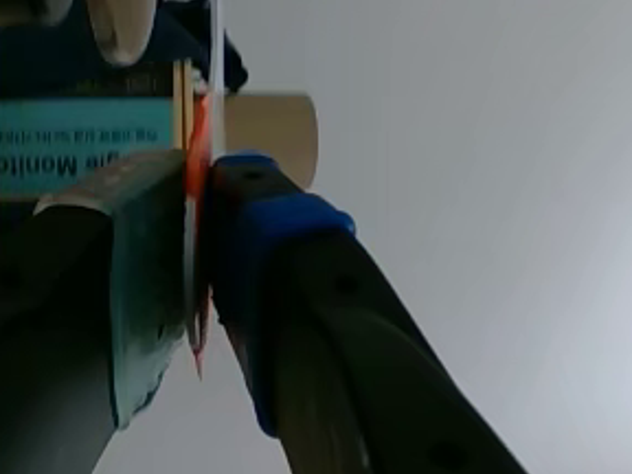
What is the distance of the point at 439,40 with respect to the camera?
1.069 m

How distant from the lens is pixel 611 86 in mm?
1123

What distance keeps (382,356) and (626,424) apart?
1826mm

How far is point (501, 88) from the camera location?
1.125m

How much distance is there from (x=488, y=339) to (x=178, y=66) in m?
1.083

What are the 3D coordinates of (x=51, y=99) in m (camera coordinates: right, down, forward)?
(-0.180, -0.093, 0.571)

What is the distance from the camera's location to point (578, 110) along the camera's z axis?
115.5cm

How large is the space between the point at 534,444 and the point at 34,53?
5.001 ft

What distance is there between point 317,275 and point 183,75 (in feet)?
1.699

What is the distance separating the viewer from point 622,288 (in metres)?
1.439

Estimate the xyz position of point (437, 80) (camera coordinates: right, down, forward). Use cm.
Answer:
(15.8, -20.5, 111.4)

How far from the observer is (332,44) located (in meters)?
1.073

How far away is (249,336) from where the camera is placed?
10.5 centimetres

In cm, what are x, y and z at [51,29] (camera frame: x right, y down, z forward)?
(-17.3, -13.5, 54.5)

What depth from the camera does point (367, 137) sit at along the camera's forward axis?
1189 millimetres

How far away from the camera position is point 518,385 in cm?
166.1

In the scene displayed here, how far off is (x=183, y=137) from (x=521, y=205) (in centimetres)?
79.7

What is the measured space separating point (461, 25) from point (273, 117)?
0.500 meters
